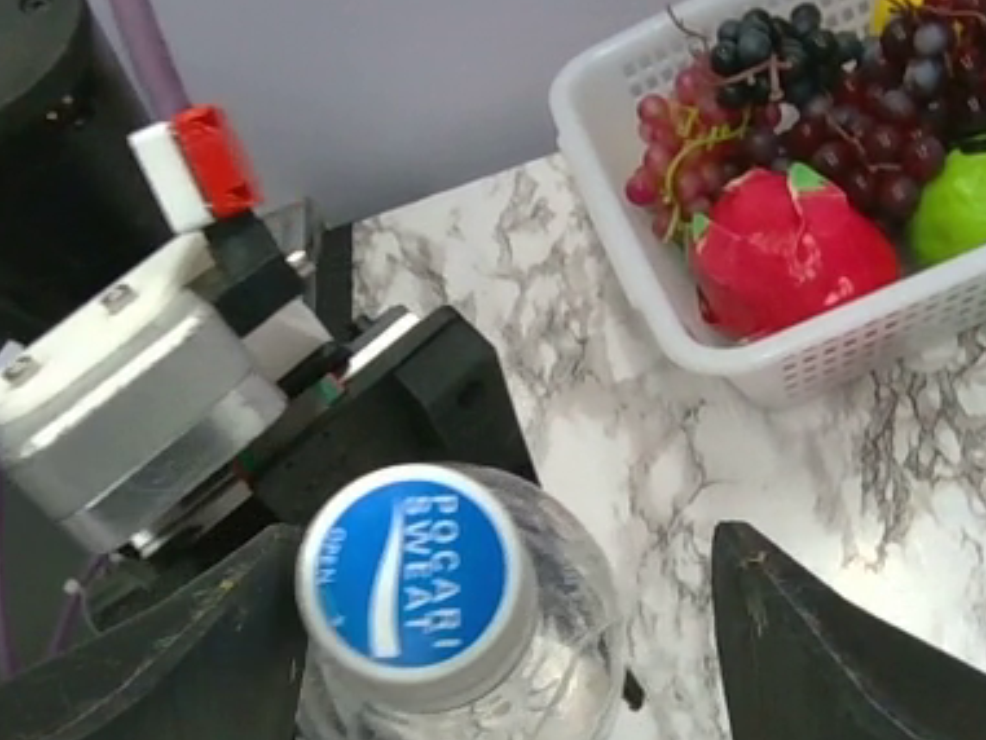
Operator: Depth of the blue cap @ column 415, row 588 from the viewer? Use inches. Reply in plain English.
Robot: 5 inches from the camera.
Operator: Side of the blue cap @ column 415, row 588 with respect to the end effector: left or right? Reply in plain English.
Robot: Left for the blue cap @ column 415, row 588.
